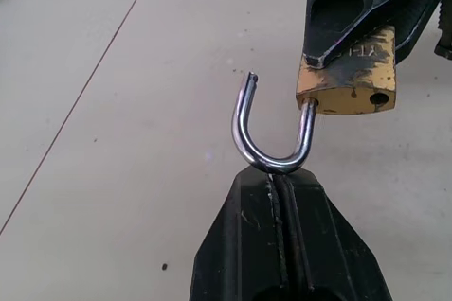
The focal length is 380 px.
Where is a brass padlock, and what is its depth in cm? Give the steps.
Location: (349, 86)
Edge pixels: (299, 72), (394, 69)
Apparent size = sqrt((394 - 299)^2 + (72 - 69)^2) = 95 px
Physical size ≈ 2.4 cm
Distance = focal length * physical size / apparent size = 380 * 2.4 / 95 = 9.6 cm
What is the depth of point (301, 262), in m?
0.061
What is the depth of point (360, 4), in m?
0.098
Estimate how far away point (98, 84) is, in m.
0.275
